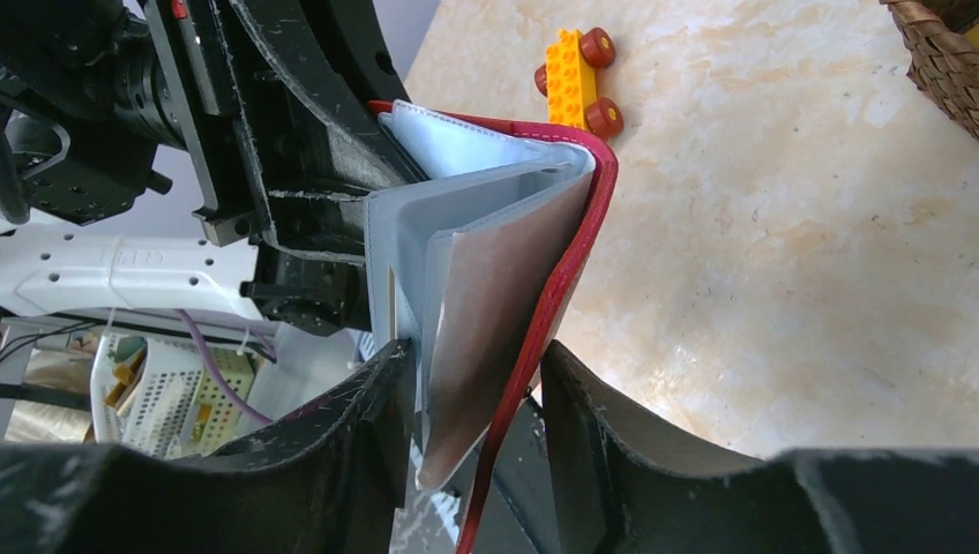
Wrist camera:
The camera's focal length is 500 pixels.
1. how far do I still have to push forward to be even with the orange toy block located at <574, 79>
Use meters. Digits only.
0.267
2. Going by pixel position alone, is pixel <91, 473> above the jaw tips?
no
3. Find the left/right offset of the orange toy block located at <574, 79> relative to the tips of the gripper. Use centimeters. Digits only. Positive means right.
+6.6
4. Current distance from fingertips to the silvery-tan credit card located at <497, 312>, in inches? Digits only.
1.5
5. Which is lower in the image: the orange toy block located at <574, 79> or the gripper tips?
the gripper tips
